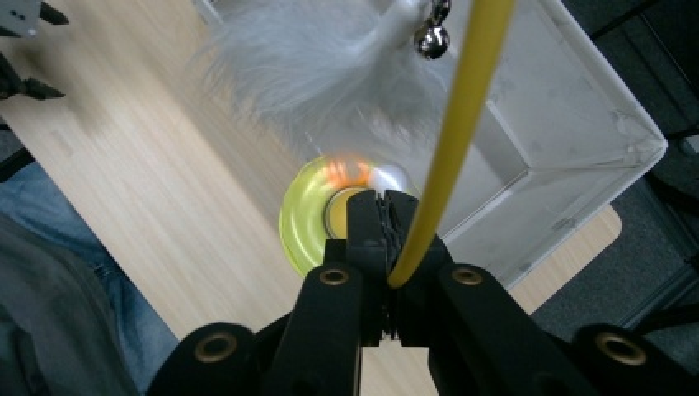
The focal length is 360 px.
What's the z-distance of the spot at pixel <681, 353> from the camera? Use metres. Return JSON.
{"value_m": 1.235}

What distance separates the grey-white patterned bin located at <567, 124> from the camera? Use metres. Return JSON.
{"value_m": 0.420}

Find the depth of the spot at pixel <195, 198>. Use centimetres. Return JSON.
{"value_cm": 47.2}

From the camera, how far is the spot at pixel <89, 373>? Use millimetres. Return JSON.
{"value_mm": 446}

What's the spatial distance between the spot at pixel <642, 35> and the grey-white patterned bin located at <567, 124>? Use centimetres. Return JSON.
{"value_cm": 137.8}

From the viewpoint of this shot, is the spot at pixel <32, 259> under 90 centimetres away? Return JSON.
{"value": true}

